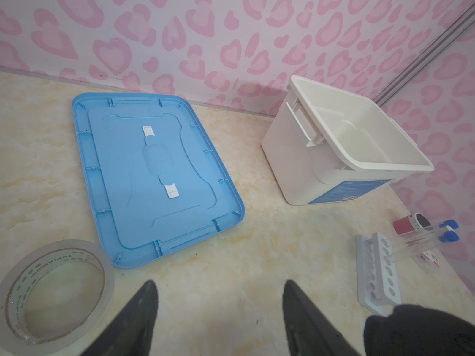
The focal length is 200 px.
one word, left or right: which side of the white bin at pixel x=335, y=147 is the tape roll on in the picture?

left

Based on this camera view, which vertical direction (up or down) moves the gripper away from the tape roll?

up

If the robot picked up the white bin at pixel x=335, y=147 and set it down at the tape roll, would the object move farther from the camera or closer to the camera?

closer

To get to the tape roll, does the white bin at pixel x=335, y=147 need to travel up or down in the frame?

down

